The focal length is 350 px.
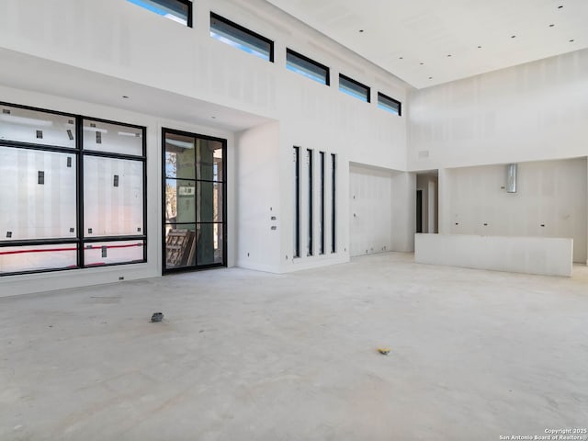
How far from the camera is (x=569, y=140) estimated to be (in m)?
9.64

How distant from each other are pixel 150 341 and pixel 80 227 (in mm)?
4022

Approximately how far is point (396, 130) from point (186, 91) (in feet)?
26.7

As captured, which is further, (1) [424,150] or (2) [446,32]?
(1) [424,150]

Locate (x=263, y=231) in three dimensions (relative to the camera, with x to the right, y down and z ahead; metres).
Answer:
(-0.74, 0.25, 8.37)

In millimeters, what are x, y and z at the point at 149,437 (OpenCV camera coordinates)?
(-867, 1302, 2078)

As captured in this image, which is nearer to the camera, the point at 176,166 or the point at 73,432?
the point at 73,432

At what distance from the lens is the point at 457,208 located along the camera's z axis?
12156 mm

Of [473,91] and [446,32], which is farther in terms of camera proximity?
[473,91]

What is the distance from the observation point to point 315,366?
308cm

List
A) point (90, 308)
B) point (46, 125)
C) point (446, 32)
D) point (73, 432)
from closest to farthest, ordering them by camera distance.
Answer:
point (73, 432)
point (90, 308)
point (46, 125)
point (446, 32)

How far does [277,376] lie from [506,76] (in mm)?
11721

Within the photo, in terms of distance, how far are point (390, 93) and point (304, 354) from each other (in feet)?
35.2

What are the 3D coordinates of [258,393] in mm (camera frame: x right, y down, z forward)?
(-264, 1294, 2592)

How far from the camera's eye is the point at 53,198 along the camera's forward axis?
634cm

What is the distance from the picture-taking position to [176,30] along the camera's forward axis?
19.9ft

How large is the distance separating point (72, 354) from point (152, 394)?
1323mm

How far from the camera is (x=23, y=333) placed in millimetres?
3898

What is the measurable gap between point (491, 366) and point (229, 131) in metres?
7.61

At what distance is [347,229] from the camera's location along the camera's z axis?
10016 millimetres

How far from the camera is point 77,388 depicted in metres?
2.68

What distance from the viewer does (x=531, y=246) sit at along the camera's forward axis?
26.1ft

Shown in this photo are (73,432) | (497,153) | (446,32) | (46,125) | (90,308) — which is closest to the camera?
(73,432)
